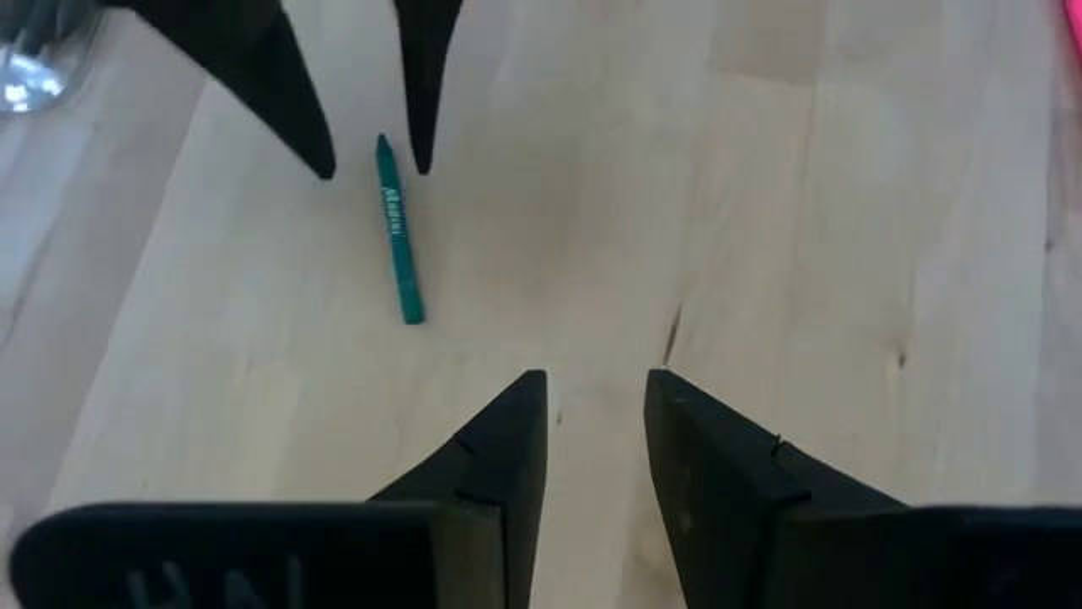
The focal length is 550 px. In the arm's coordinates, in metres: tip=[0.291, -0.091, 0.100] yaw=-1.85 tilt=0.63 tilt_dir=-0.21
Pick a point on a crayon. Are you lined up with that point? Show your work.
Crayon: at (398, 229)
Going straight down, the gripper lands at: (587, 436)
Offset right in the image: about -0.080 m
Offset up in the image: about 0.088 m
Image right, in the arm's axes = (cos(yaw), sin(yaw)) = (cos(-1.85), sin(-1.85)) = (-0.276, -0.961)
Image up, in the arm's axes = (-sin(yaw), cos(yaw)) = (0.961, -0.276)
Move = offset right * image right + offset up * image up = -0.080 * (-0.276, -0.961) + 0.088 * (0.961, -0.276) = (0.107, 0.053) m
Target = tip + move = (0.291, -0.091) + (0.107, 0.053) = (0.398, -0.038) m
Length of the move = sqrt(0.107^2 + 0.053^2) = 0.119 m
Lined up (within 0.02 m)? 0.119 >= 0.02, so no
